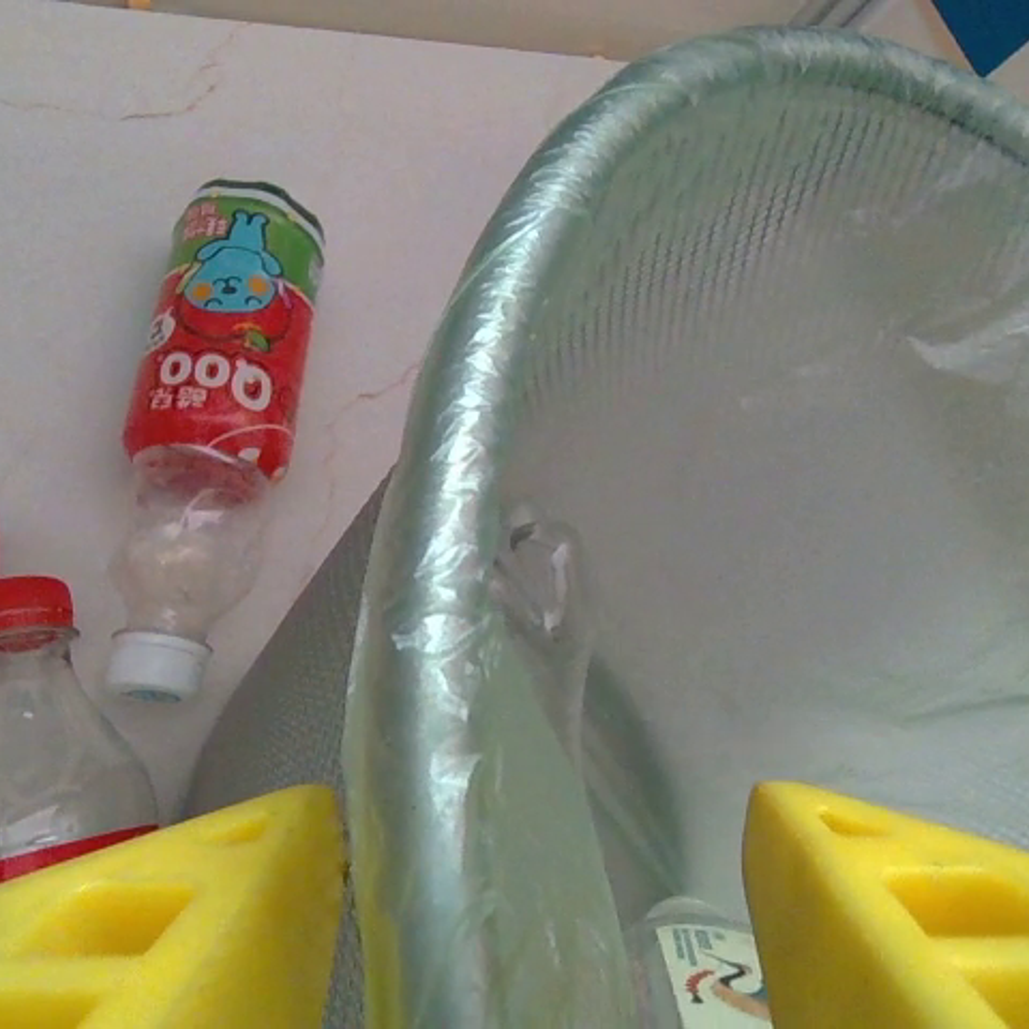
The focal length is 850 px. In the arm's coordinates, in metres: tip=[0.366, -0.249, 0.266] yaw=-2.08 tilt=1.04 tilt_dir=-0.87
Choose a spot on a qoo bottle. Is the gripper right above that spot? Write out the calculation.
Qoo bottle: pixel (219, 408)
Going straight down, the gripper lands at: (172, 915)
Offset right in the image ≈ -0.023 m, after correcting for the viewing angle (in raw pixels, the point is right of the landing spot)
Offset up in the image ≈ 0.161 m
Image right, in the arm's axes = (cos(yaw), sin(yaw)) = (cos(-2.08), sin(-2.08)) = (-0.487, -0.873)
Image up, in the arm's axes = (-sin(yaw), cos(yaw)) = (0.873, -0.487)
Move = offset right · image right + offset up · image up = -0.023 · (-0.487, -0.873) + 0.161 · (0.873, -0.487) = (0.152, -0.058) m
Goal = tip + move = (0.366, -0.249) + (0.152, -0.058) = (0.518, -0.307) m
Length of the move = √(0.152² + (-0.058)²) = 0.163 m
Lined up (within 0.02 m)? 0.163 ≥ 0.02, so no
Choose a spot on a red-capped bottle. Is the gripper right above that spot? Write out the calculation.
Red-capped bottle: pixel (24, 738)
Going straight down, the gripper lands at: (172, 915)
Offset right in the image ≈ -0.056 m
Offset up in the image ≈ 0.045 m
Image right, in the arm's axes = (cos(yaw), sin(yaw)) = (cos(-2.08), sin(-2.08)) = (-0.487, -0.873)
Image up, in the arm's axes = (-sin(yaw), cos(yaw)) = (0.873, -0.487)
Move = offset right · image right + offset up · image up = -0.056 · (-0.487, -0.873) + 0.045 · (0.873, -0.487) = (0.067, 0.027) m
Goal = tip + move = (0.366, -0.249) + (0.067, 0.027) = (0.433, -0.222) m
Length of the move = √(0.067² + 0.027²) = 0.072 m
Lined up (within 0.02 m)? 0.072 ≥ 0.02, so no
